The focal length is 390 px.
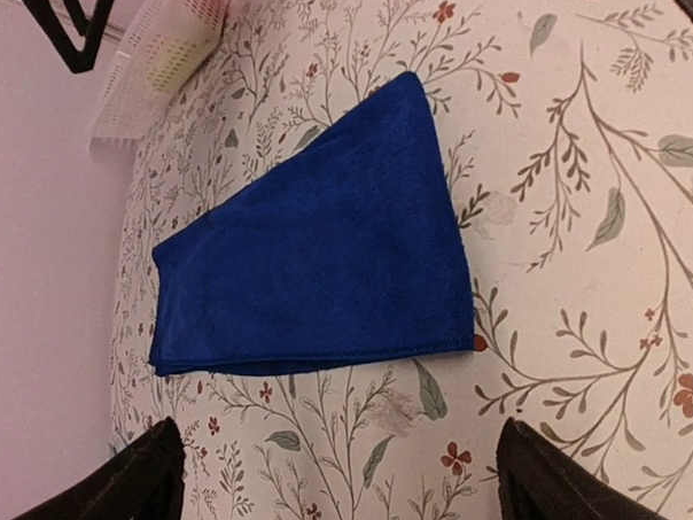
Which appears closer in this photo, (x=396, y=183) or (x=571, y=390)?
(x=571, y=390)

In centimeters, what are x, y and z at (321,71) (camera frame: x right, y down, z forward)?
(-1.9, -14.8, 28.4)

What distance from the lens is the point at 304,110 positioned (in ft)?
0.944

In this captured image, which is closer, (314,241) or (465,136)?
(465,136)

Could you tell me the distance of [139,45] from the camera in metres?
0.392

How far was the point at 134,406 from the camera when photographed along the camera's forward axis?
0.416 metres

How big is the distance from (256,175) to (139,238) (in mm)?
291

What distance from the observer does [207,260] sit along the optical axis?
1.023 ft

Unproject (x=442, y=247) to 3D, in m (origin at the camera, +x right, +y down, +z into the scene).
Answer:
(0.044, -0.006, 0.175)

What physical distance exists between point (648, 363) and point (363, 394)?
0.139 metres

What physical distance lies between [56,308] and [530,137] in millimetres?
630

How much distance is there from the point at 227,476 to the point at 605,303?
280 mm

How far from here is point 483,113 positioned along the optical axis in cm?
18.3

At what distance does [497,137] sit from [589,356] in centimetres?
11.0

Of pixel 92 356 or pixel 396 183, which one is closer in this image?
pixel 396 183

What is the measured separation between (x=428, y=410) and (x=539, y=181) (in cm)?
11.6

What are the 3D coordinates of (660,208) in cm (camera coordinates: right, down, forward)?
(12.3, -1.9, 11.9)

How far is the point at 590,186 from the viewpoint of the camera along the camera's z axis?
0.463 ft

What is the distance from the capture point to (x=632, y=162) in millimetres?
129

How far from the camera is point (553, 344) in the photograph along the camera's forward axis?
0.141 meters

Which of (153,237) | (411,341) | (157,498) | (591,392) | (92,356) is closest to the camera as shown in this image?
(157,498)

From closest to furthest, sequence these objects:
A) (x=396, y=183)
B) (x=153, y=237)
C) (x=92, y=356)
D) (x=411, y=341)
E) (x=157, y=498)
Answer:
(x=157, y=498)
(x=411, y=341)
(x=396, y=183)
(x=153, y=237)
(x=92, y=356)

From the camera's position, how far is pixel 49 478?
15.38 inches
